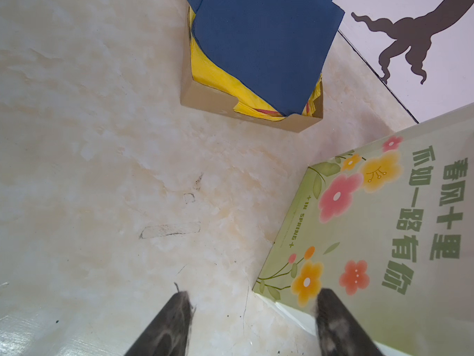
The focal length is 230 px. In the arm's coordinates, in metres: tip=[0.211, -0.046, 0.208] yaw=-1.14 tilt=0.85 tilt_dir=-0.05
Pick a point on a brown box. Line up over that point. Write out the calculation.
Brown box: pixel (202, 97)
Where the gripper would land: (165, 264)
Gap right in the picture ~ 0.023 m
Gap up in the picture ~ 0.186 m
Picture right, in the arm's axes = (cos(yaw), sin(yaw)) = (cos(-1.14), sin(-1.14)) = (0.418, -0.909)
Picture up, in the arm's axes = (-sin(yaw), cos(yaw)) = (0.909, 0.418)
Move = gap right * picture right + gap up * picture up = 0.023 * (0.418, -0.909) + 0.186 * (0.909, 0.418) = (0.179, 0.057) m
Goal = tip + move = (0.211, -0.046) + (0.179, 0.057) = (0.390, 0.011) m
Length of the move = sqrt(0.179**2 + 0.057**2) = 0.188 m
Lined up before the move (within 0.02 m)? 0.188 >= 0.02, so no
